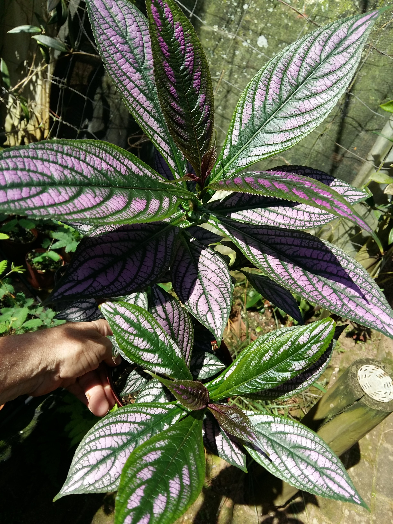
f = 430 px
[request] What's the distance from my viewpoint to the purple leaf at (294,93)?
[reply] 37.1 cm
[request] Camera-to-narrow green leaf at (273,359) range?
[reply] 37.2 cm
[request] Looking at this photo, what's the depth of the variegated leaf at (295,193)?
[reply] 29.5 cm
